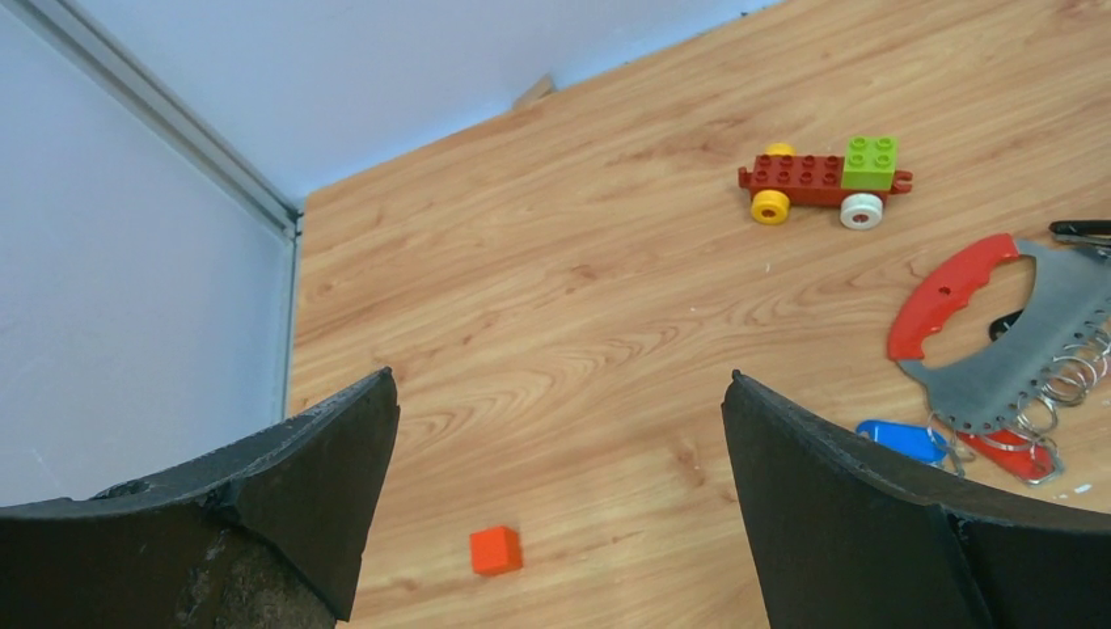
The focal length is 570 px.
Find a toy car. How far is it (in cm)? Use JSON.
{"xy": [850, 182], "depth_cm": 39.9}
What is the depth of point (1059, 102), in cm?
41.8
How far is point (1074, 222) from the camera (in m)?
0.36
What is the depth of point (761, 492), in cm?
12.1
